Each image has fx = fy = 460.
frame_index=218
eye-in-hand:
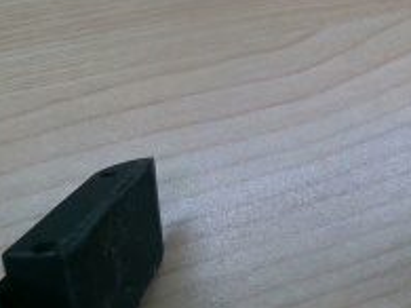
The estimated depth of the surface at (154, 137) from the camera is 12.2 cm.
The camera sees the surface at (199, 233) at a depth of 10.7 cm.
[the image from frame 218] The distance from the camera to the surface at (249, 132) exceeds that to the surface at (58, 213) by 4.6 cm.
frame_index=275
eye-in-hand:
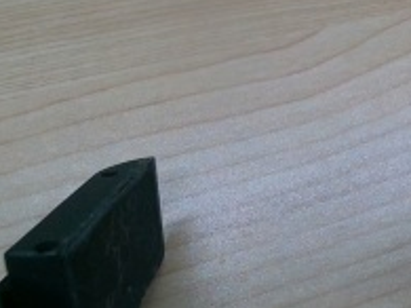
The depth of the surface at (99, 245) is 7.0 cm.
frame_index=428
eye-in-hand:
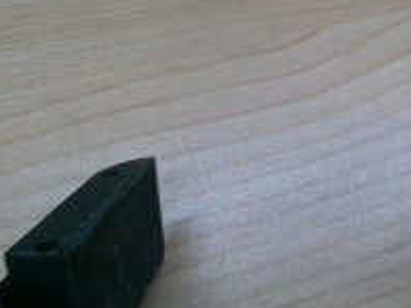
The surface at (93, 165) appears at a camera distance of 12.0 cm.
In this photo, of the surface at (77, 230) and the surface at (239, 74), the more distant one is the surface at (239, 74).
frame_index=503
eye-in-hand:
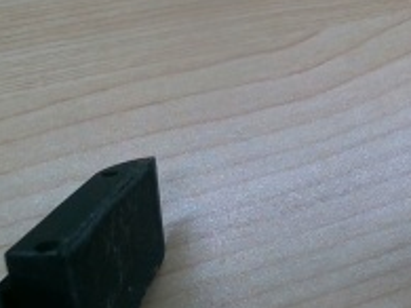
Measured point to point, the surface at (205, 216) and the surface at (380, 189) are 4.2 cm apart.
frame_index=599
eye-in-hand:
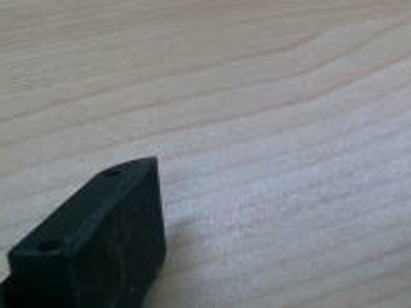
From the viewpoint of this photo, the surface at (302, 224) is 10.4 cm away.
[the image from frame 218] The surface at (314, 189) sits 10.8 cm from the camera.
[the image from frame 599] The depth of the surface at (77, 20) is 14.7 cm.
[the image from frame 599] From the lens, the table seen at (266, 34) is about 13.4 cm away.
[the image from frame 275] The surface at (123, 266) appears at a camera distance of 7.6 cm.
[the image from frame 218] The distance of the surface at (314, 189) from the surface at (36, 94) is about 8.0 cm.
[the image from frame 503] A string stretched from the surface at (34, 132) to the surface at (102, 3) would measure 4.7 cm.
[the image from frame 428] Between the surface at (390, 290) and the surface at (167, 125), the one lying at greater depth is the surface at (167, 125).
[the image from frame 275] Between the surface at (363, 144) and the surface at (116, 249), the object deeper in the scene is the surface at (363, 144).
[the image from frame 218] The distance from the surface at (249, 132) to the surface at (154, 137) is 2.4 cm.
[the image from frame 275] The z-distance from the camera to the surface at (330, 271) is 9.8 cm.
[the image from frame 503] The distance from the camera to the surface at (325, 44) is 12.8 cm.
